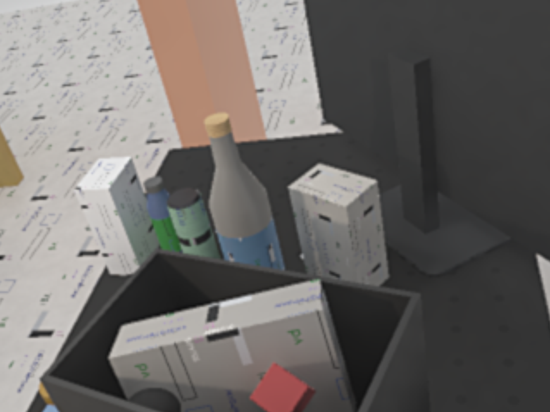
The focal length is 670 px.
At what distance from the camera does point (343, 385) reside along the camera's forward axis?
627mm

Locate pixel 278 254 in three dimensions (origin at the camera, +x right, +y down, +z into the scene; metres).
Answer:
(0.004, 0.065, 0.900)

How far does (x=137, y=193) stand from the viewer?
42.07 inches

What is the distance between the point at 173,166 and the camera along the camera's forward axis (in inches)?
53.69

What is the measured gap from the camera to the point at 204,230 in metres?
1.009

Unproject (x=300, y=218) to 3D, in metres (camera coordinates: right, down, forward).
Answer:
(0.035, 0.017, 0.920)

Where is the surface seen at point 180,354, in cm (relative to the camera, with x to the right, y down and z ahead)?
(-8.9, 13.9, 61.7)

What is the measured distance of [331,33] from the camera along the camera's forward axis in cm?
108.1

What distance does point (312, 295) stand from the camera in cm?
62.2

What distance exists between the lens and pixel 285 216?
1139mm

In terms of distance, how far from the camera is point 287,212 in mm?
1147

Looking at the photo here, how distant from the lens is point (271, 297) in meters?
0.641
